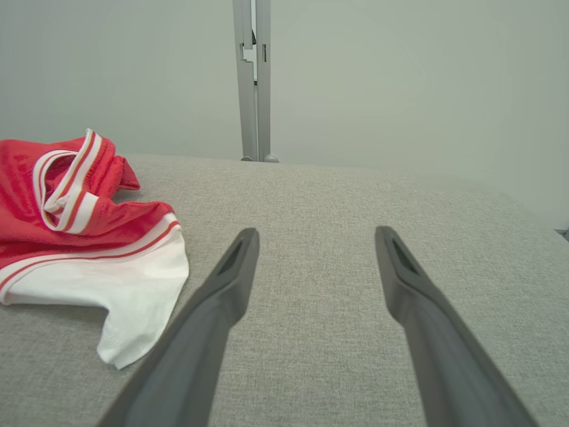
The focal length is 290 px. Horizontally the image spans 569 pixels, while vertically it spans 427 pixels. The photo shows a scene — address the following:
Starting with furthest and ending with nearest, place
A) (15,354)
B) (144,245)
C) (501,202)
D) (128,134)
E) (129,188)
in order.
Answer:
(128,134), (501,202), (129,188), (144,245), (15,354)

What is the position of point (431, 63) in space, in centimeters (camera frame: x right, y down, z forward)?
(33.3, -33.9, 63.1)

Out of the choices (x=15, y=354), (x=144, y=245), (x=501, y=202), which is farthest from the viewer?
(x=501, y=202)

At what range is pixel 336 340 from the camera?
20.1 centimetres

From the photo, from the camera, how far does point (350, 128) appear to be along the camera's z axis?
730mm

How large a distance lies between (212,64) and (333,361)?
0.683 metres

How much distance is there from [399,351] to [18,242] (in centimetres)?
29.1

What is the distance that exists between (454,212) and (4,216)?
0.440 m

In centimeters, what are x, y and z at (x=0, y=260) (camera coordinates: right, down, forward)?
(-20.3, 3.4, 21.6)

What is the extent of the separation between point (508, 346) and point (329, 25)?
0.657 meters

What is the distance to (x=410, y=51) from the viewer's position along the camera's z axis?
2.041 ft

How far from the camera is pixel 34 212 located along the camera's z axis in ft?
0.868

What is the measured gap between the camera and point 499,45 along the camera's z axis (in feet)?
1.946

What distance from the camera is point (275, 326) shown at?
20.9cm

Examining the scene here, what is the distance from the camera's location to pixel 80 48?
67.6cm

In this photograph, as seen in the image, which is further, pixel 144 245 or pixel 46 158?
pixel 46 158

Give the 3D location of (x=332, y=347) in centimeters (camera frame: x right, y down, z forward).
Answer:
(3.3, 9.1, 19.7)

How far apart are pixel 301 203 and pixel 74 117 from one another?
0.734 metres

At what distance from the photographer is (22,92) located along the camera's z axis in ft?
2.424

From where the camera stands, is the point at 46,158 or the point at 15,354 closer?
the point at 15,354

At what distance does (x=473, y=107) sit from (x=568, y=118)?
0.244 m

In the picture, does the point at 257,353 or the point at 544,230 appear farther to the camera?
the point at 544,230

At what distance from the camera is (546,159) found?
2.332ft
